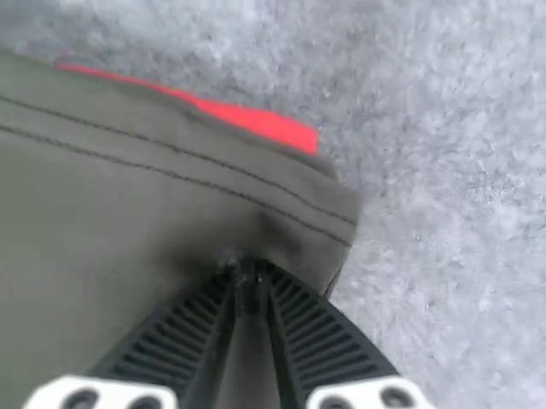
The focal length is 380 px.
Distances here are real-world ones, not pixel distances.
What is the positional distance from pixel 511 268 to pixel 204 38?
18.7 centimetres

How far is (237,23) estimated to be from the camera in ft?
0.49

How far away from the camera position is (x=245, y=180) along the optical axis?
0.13 meters

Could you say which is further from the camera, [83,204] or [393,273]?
[393,273]

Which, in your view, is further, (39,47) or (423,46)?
(423,46)

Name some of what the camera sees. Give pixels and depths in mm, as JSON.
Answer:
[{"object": "bright red shirt", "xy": [257, 123], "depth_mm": 129}, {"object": "olive shirt", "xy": [128, 196], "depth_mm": 124}]

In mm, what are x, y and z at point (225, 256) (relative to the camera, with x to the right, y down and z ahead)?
(-20, 19, 137)

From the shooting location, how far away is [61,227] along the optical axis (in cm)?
12.3

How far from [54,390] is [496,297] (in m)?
0.20

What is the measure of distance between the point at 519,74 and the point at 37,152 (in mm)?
213

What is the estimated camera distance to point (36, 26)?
128mm

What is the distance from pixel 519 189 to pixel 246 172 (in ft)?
0.50

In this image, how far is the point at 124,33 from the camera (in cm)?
13.7

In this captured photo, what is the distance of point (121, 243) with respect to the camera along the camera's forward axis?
0.419 feet

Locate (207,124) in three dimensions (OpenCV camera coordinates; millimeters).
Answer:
(-24, -26, 127)

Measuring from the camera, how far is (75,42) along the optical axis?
13.2 cm

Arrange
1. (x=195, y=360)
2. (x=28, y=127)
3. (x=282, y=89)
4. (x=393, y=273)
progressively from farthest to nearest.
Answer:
(x=393, y=273), (x=282, y=89), (x=28, y=127), (x=195, y=360)

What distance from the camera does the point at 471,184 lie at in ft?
0.62
